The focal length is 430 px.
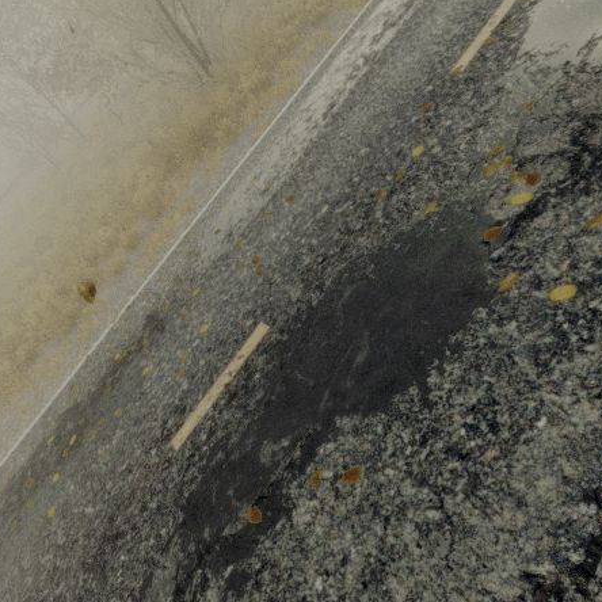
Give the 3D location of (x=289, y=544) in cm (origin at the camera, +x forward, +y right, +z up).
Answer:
(281, -8, -166)

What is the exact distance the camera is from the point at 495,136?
13.5ft

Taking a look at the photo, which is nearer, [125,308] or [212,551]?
[212,551]

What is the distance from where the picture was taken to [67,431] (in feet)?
18.2

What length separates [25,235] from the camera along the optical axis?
1718 centimetres

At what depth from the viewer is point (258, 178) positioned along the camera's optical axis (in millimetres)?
6761

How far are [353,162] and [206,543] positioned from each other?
14.0ft

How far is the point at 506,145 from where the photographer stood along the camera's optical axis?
3.95m

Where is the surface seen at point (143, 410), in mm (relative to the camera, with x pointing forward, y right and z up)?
(4740, -1813, -1255)

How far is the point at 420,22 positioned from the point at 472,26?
1189mm

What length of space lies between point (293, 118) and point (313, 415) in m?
5.56

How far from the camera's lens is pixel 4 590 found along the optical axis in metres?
4.21

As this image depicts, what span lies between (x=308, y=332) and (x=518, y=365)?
5.74ft

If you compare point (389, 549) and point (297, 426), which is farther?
point (297, 426)

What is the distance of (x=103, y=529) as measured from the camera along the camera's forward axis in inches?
153

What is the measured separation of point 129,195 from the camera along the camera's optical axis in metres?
11.1

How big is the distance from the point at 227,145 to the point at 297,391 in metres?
7.05

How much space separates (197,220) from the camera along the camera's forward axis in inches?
291

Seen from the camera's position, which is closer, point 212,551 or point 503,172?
point 212,551

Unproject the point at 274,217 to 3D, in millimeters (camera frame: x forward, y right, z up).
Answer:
(5623, -359, 1032)

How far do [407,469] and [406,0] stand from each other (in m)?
7.41

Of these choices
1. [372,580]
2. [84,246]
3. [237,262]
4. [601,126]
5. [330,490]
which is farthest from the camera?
[84,246]

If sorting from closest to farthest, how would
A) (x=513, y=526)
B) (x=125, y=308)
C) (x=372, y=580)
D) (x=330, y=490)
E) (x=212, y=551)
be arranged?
1. (x=513, y=526)
2. (x=372, y=580)
3. (x=330, y=490)
4. (x=212, y=551)
5. (x=125, y=308)
